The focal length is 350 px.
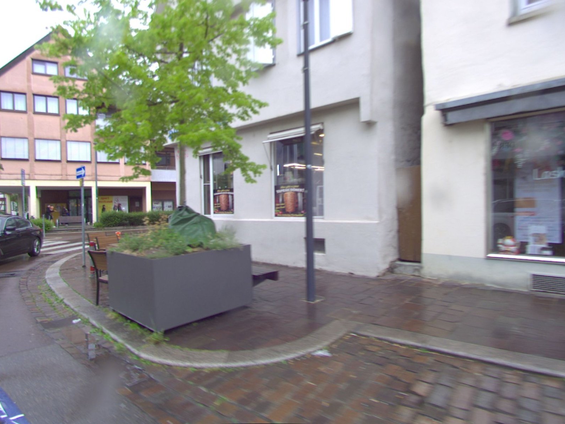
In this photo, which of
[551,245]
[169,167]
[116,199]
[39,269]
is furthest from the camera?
[169,167]

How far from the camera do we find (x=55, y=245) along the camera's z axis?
16370 mm

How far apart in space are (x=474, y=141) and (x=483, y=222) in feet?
4.20

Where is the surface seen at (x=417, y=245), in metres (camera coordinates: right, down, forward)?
(2.61, 0.62, 6.93)

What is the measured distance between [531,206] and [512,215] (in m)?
1.47

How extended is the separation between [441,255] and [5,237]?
11827 millimetres

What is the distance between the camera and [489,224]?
575cm

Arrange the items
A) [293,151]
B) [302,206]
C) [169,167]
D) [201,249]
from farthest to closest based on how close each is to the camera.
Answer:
[169,167], [293,151], [302,206], [201,249]

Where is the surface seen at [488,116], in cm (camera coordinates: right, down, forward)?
(327, -148, 575)

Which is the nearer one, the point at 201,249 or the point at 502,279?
the point at 201,249

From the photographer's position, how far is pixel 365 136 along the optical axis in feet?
22.6

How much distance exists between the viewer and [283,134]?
26.5 feet

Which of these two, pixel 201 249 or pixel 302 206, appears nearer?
pixel 201 249

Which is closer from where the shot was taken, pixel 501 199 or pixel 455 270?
pixel 501 199

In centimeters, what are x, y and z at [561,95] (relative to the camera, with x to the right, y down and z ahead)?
(373, -152, 487)

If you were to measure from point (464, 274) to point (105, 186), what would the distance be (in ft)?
89.1

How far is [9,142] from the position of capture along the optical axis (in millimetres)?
24116

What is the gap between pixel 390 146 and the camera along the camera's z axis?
22.6 ft

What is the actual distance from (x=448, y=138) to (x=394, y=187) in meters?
1.33

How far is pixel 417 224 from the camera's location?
6.86 m

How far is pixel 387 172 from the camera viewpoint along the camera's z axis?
6.87 meters

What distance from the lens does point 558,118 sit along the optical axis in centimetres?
528

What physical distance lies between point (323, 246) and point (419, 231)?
75.4 inches
